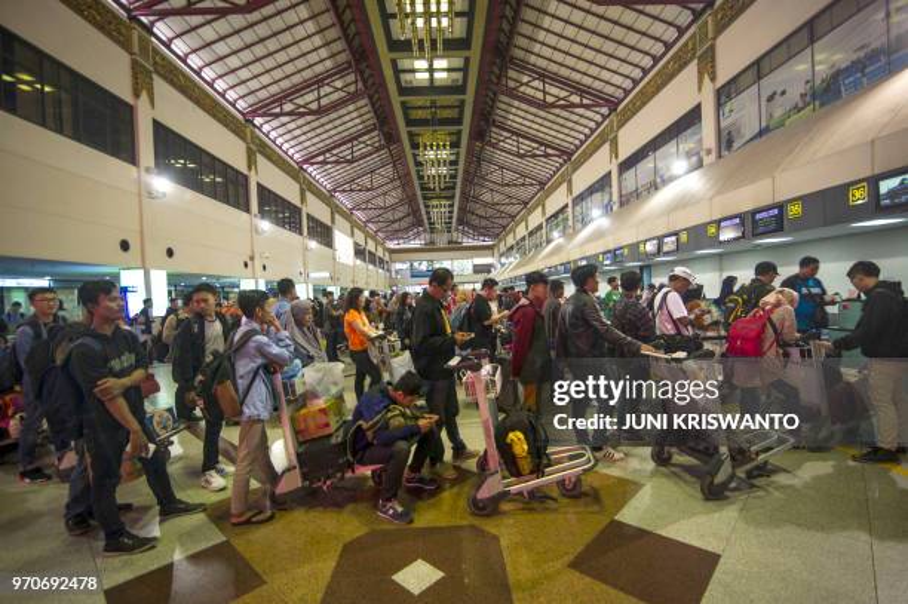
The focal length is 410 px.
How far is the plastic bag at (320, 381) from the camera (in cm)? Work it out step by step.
Endpoints: (302, 379), (344, 379)
Actual size: about 34.8 cm
Size in pixels = 344 - 302 = 42 px
Distance from the camera = focal length * actual size / size in pixels = 410 * 34.8 / 42 = 339.7 cm
